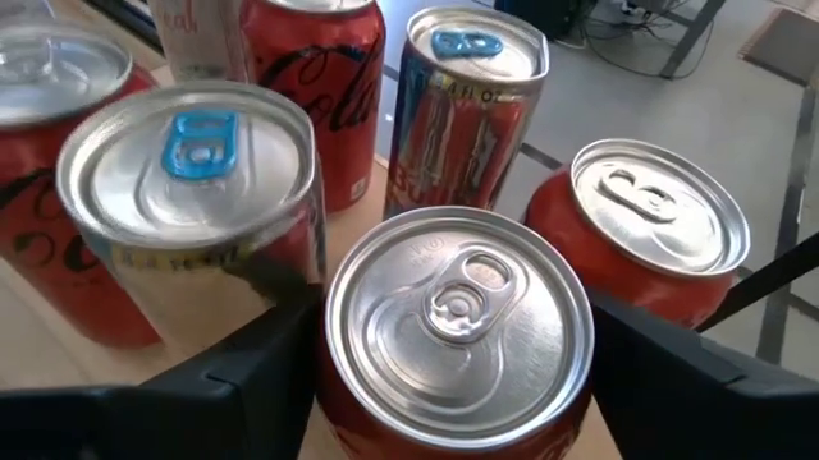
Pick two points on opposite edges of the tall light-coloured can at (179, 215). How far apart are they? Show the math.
True span ≈ 4.8 cm
Edge pixels: (98, 256), (314, 148)
Span in the image = √((314 − 98)² + (256 − 148)²) = 241 px
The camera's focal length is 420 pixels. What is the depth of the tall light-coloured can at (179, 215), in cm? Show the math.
Distance = focal length × true span / span in the image = 420 × 4.8 / 241 = 8.4 cm
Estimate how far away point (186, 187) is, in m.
0.085
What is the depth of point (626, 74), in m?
2.277
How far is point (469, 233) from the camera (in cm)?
9.8
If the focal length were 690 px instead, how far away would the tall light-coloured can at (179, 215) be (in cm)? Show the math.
Distance = focal length × true span / span in the image = 690 × 4.8 / 241 = 13.7 cm
